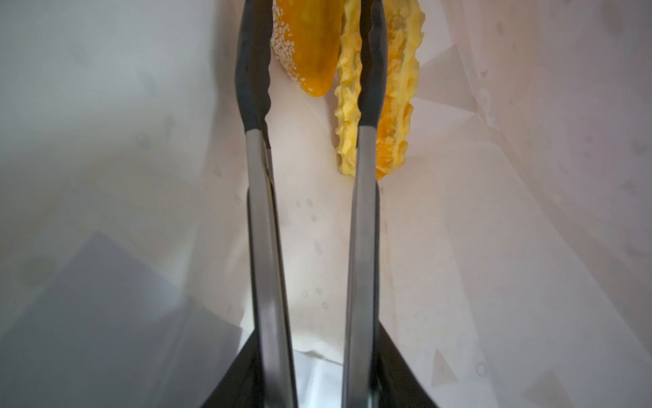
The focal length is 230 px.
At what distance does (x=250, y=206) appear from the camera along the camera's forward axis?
7.5 cm

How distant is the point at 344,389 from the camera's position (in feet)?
0.21

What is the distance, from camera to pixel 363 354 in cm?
6.5

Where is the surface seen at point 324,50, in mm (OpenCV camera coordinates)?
(3, -102, 166)

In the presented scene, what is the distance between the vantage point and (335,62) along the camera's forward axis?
17.7 cm

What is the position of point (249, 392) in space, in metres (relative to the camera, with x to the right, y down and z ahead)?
(-0.018, 0.045, 0.058)

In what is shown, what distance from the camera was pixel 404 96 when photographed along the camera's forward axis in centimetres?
17.4

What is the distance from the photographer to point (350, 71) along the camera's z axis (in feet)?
0.57

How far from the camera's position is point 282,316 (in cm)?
6.6

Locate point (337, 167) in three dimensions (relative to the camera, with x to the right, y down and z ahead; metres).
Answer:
(0.018, -0.032, 0.235)

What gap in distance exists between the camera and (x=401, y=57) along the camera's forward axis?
6.26 inches

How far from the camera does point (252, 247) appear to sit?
7.1cm
